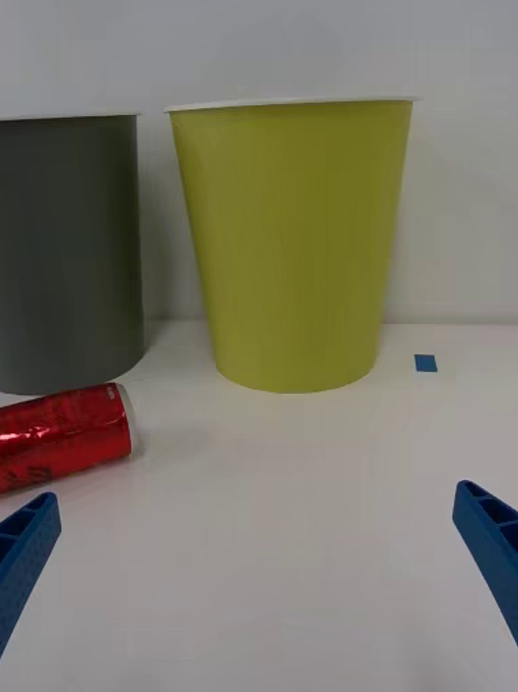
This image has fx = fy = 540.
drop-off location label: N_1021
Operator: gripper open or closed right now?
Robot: Open
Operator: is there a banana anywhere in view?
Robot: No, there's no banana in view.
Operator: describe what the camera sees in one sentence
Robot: A shiny red can lies on its side on a white surface, in front of a dark gray bin and a yellow-green bin, with a small blue square off to the right and blue gripper fingers at the edges.
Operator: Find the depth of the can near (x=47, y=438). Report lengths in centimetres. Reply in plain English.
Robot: Estimated at 34.0 cm.
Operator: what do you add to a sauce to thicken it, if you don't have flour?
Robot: Cornstarch mixed with cold water
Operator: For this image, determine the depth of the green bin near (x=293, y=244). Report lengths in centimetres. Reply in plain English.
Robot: Roughly 40.3 cm from the viewpoint.
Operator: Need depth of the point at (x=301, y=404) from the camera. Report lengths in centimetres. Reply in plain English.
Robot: It's about 44.6 cm away.
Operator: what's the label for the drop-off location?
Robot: The drop-off label is N_1021.
